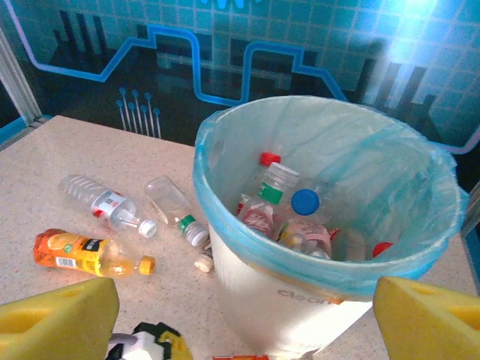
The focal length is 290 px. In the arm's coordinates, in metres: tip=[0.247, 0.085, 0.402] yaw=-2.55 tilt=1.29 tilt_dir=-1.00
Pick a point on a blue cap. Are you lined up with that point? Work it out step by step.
Blue cap: at (305, 202)
Going straight down, the gripper lands: below the image
Gap right in the image ≈ 0.079 m
Gap up in the image ≈ 0.186 m
Image right, in the arm's axes = (cos(yaw), sin(yaw)) = (cos(-2.55), sin(-2.55)) = (-0.830, -0.558)
Image up, in the arm's axes = (-sin(yaw), cos(yaw)) = (0.558, -0.830)
Move = gap right × image right + gap up × image up = 0.079 × (-0.830, -0.558) + 0.186 × (0.558, -0.830) = (0.038, -0.198) m
Goal = tip + move = (0.247, 0.085) + (0.038, -0.198) = (0.285, -0.113) m
Length of the move = √(0.038² + (-0.198)²) = 0.202 m
Lined up (within 0.02 m)? 0.202 ≥ 0.02, so no
